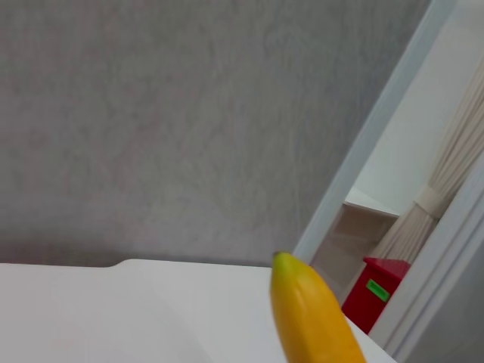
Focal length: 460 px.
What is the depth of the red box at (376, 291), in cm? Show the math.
Actual span ≈ 12.4 cm
Endpoints: (358, 280), (389, 299)
Span in pixels = √((389 - 358)² + (299 - 280)²) = 36 px
Distance = focal length · actual span / span in pixels = 460 · 12.4 / 36 = 158.4 cm
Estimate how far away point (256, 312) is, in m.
0.667
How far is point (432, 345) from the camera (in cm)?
156.0
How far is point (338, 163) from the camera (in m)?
0.833
